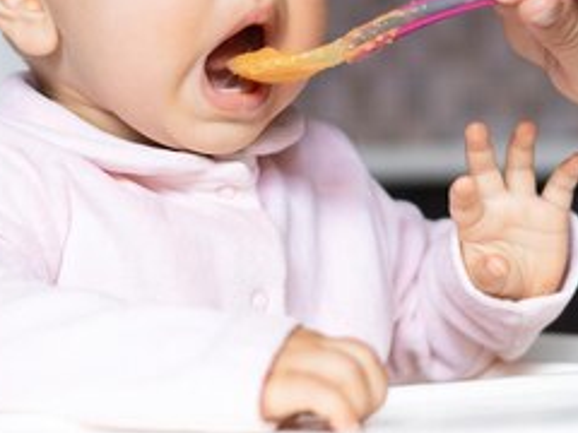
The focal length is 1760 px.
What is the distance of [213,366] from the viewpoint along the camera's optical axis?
67cm

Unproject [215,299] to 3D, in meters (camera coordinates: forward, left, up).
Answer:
(0.94, 0.04, -0.04)

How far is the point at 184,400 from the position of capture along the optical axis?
2.18 feet

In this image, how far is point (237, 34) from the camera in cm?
98

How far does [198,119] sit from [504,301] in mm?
191

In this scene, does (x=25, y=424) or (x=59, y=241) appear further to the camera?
(x=59, y=241)

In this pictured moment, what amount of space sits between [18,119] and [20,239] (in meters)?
0.11

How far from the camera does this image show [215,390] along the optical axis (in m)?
0.66

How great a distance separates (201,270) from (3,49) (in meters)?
0.27

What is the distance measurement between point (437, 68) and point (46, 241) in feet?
7.35

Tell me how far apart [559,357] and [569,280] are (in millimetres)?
91

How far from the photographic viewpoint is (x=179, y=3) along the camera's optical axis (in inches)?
36.5

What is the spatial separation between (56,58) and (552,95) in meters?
2.07

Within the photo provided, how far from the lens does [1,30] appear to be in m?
1.01

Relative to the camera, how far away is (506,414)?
774 millimetres

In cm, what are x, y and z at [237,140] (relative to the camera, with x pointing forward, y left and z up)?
(96, 3, 4)

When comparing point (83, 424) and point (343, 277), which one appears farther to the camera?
point (343, 277)

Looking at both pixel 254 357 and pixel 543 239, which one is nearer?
pixel 254 357

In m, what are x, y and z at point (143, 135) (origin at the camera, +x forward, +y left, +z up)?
(1.00, 0.08, 0.05)

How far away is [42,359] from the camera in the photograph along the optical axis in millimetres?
714

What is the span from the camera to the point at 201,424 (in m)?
0.66
